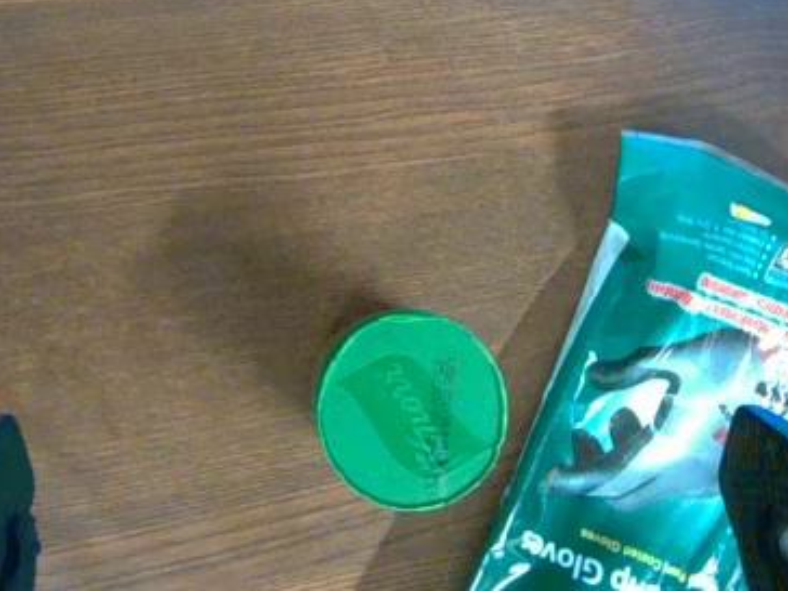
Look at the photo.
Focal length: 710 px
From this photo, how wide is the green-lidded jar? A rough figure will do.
3 in

